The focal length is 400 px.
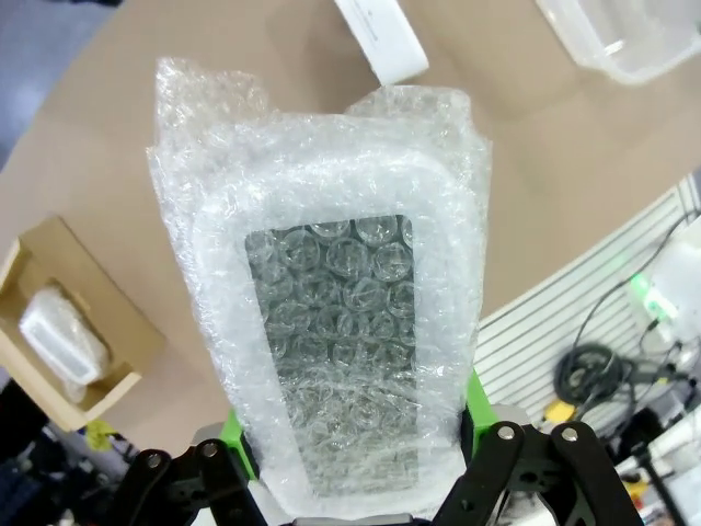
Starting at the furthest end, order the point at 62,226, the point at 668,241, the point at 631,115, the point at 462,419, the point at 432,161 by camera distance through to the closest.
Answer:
the point at 668,241
the point at 62,226
the point at 631,115
the point at 462,419
the point at 432,161

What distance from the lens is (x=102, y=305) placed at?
44.2cm

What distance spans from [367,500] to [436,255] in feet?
0.320

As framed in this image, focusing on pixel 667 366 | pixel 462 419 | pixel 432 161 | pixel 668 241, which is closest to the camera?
pixel 432 161

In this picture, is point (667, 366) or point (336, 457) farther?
point (667, 366)

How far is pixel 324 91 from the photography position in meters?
0.390

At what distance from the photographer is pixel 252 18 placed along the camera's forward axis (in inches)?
14.01

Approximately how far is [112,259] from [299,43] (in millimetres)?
363

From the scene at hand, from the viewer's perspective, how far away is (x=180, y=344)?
1.712ft

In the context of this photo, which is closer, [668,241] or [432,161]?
[432,161]

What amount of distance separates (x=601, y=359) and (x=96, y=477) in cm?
283.0

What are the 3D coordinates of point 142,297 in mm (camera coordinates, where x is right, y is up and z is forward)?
(-289, -39, 492)

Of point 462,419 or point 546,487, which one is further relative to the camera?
point 462,419

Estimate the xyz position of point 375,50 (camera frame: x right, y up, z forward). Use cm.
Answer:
(1.8, 18.9, 31.0)

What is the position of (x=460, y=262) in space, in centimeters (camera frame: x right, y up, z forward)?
(2.6, 0.2, 9.4)

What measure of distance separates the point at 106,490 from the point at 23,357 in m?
2.254

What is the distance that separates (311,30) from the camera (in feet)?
1.190

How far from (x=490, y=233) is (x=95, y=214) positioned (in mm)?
501

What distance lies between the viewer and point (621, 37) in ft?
1.119

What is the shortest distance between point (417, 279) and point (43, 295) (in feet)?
1.898

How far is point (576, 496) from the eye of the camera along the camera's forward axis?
0.075 m

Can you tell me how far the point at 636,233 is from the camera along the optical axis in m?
0.585

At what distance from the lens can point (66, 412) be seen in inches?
19.70
